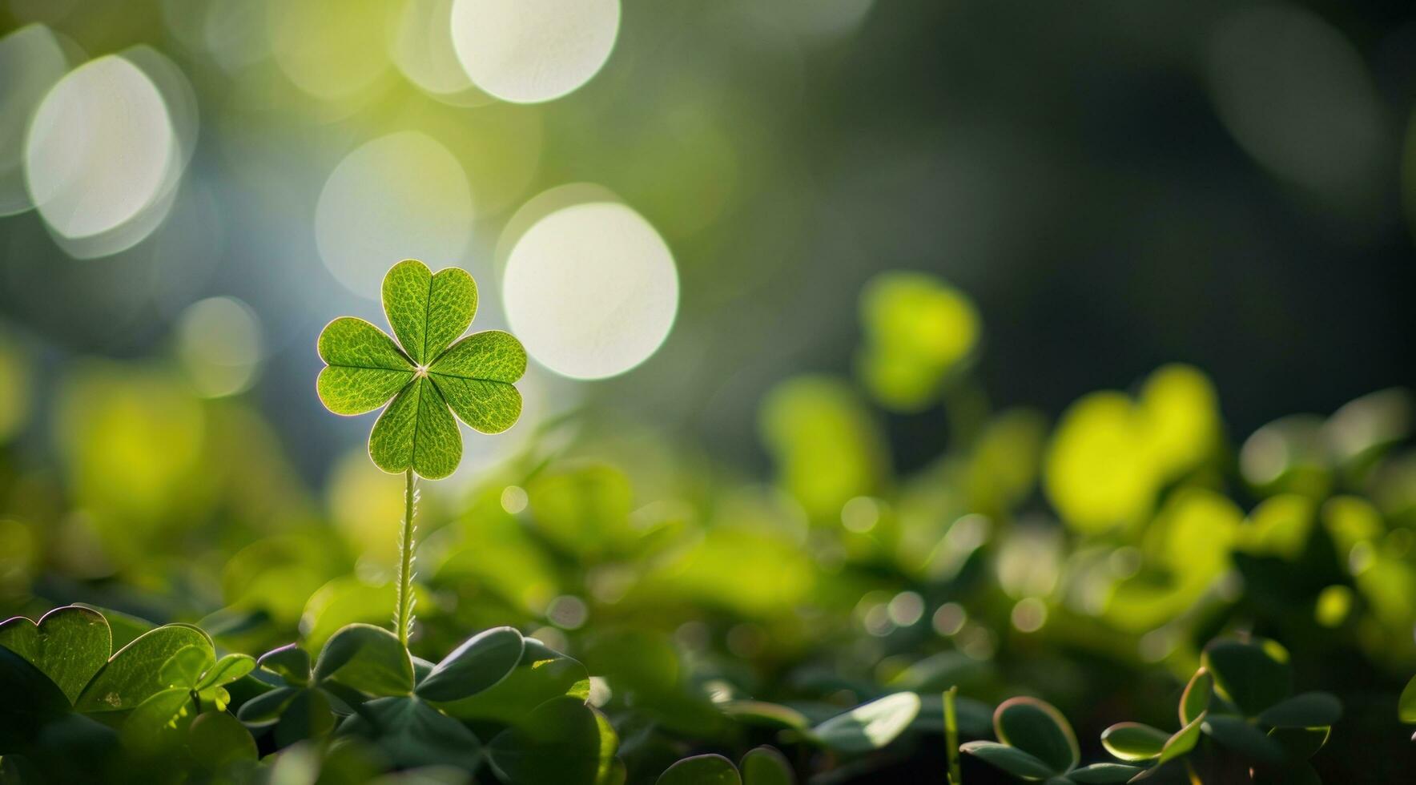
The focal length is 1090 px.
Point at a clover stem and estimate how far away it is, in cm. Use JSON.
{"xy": [407, 561], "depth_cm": 13.1}
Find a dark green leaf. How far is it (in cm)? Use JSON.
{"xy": [524, 687], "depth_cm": 13.6}
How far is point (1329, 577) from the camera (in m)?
0.170
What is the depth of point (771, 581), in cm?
19.5
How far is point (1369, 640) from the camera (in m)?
0.186
